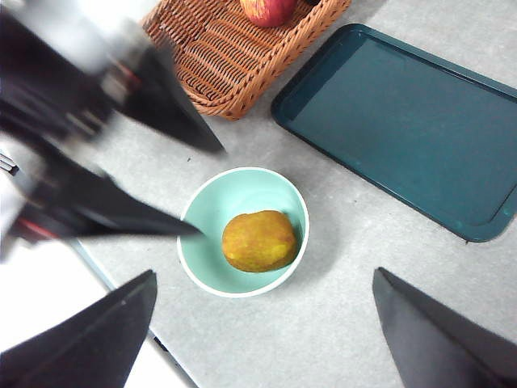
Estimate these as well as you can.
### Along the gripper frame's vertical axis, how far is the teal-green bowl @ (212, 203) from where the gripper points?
The gripper's vertical error to the teal-green bowl @ (212, 203), expressed in its own frame, is 68 millimeters down.

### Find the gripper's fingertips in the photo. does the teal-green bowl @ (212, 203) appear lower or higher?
In the photo, the teal-green bowl @ (212, 203) appears higher than the gripper's fingertips.

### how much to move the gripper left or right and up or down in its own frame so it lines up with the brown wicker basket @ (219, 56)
To center the brown wicker basket @ (219, 56) on the tool axis, the gripper moves 59 millimeters to the left and 65 millimeters up.

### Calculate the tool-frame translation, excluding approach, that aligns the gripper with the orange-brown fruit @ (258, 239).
The sideways and vertical offset from the gripper's axis to the orange-brown fruit @ (258, 239) is 6 millimeters to the left and 82 millimeters down.

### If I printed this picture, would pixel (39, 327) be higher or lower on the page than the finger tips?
In the picture, pixel (39, 327) appears lower than the finger tips.

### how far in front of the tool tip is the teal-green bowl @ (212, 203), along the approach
For the fingertips to be even with the teal-green bowl @ (212, 203), the arm must advance 228 millimeters.

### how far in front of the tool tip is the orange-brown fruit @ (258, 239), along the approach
For the fingertips to be even with the orange-brown fruit @ (258, 239), the arm must advance 179 millimeters.

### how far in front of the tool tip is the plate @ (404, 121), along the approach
For the fingertips to be even with the plate @ (404, 121), the arm must advance 281 millimeters.

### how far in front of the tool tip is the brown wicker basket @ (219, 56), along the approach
For the fingertips to be even with the brown wicker basket @ (219, 56), the arm must advance 401 millimeters.

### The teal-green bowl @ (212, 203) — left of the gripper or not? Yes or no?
Yes.

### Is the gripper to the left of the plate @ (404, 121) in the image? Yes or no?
Yes.

